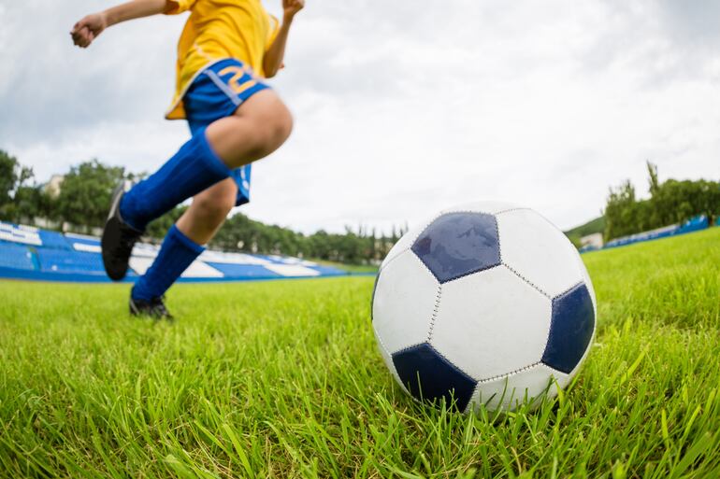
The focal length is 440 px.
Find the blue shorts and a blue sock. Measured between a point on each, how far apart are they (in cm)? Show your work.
Blue shorts: at (222, 103), depth ~ 82.8 cm
Blue sock: at (173, 182), depth ~ 79.4 cm
Difference in the image plane ~ 17.4 cm
Depth difference = 82.8 - 79.4 = 3.4 cm
Straight-line distance = sqrt(difference in the image plane**2 + depth difference**2) = sqrt(17.4**2 + 3.4**2) = 17.7 cm
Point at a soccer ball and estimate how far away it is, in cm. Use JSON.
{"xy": [484, 308], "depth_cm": 46.8}
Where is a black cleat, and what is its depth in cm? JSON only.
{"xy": [118, 239], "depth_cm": 88.8}
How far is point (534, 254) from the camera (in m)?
0.499
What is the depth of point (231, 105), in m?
0.813
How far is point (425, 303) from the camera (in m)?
0.493
